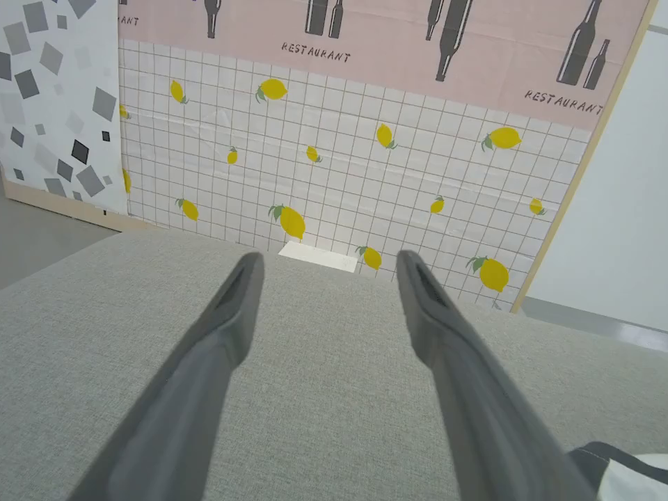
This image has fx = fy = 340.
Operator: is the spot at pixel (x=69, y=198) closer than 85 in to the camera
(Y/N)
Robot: Y
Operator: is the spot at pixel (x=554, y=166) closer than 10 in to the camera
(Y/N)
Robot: N
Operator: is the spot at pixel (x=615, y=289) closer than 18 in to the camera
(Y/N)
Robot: N
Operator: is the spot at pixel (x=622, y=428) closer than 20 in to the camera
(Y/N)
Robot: Y
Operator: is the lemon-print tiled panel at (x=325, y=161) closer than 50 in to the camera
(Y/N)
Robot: Y
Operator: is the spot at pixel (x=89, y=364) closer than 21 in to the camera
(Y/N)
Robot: Y
